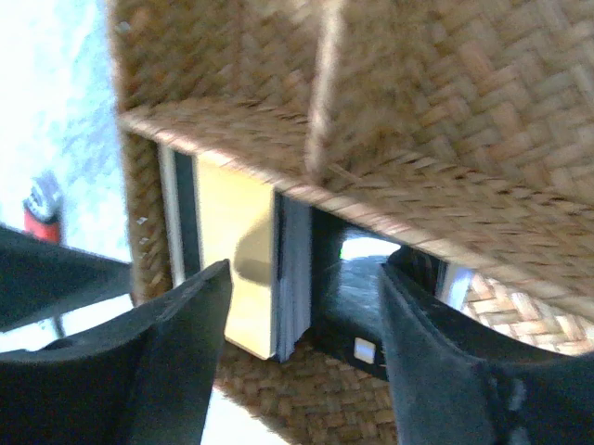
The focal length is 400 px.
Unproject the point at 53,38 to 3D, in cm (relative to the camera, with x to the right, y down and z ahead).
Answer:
(-15.4, -11.6, 26.0)

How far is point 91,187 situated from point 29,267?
115mm

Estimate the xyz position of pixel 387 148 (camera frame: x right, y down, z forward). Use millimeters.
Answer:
(31, -25, 135)

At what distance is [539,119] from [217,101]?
12.0cm

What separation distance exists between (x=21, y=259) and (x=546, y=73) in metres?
0.223

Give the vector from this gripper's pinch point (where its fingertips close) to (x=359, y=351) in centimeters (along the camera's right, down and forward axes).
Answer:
(2.4, 3.7, 2.1)

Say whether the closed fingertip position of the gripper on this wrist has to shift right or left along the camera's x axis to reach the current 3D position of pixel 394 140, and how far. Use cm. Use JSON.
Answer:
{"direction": "right", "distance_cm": 3.2}

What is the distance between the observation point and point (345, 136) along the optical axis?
0.108 meters

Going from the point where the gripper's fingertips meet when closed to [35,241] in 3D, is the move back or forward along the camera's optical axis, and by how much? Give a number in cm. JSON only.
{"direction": "forward", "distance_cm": 4.7}

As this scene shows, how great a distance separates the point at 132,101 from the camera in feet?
0.472

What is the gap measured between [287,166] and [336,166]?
0.049 ft

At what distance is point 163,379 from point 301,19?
0.132 metres

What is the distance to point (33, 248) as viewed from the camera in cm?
19.3

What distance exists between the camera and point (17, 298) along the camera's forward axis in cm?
20.2

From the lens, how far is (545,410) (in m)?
0.048

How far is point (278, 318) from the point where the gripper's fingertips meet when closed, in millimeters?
22

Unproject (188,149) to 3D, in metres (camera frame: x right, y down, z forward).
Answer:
(-0.033, -0.022, 0.125)

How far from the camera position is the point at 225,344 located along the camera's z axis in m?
0.176

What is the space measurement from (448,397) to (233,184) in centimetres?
9.5

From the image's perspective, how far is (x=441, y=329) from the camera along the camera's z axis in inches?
3.30

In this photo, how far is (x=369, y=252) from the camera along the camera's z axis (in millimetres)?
156

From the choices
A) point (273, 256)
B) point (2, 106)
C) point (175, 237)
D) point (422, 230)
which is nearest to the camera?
point (422, 230)

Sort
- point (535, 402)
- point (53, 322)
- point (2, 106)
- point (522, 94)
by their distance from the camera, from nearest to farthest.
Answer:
point (535, 402) < point (522, 94) < point (2, 106) < point (53, 322)

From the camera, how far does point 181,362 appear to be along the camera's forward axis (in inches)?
4.11

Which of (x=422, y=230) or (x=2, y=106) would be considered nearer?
(x=422, y=230)

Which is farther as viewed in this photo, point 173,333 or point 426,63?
point 426,63

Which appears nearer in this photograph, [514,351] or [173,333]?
[514,351]
